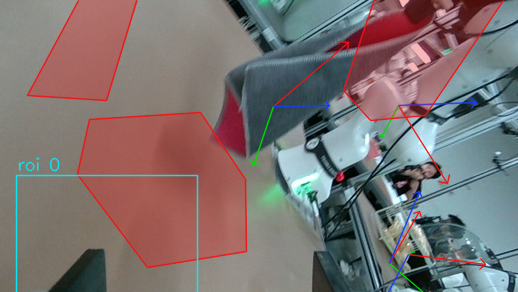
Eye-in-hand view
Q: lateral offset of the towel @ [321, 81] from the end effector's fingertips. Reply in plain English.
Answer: Maybe 0.125 m to the right.
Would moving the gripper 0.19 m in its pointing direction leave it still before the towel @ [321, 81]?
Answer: yes
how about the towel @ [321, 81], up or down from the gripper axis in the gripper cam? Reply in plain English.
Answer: Up, toward the towel @ [321, 81].
